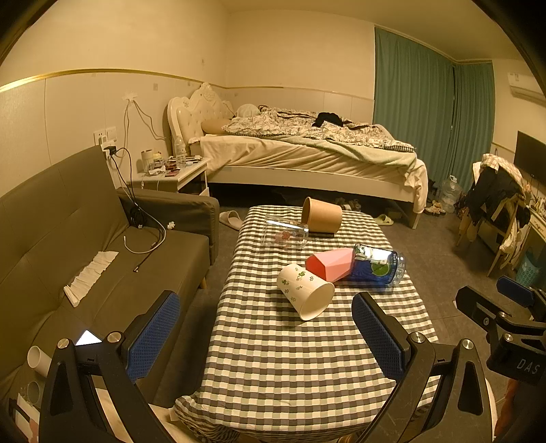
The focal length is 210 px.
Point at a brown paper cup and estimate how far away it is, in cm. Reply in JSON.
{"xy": [321, 216], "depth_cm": 48.8}
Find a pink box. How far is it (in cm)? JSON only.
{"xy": [332, 265], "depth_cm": 35.1}
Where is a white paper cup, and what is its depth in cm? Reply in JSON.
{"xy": [310, 294], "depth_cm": 28.6}
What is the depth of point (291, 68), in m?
2.169
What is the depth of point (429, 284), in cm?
100.2
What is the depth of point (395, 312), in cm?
31.7
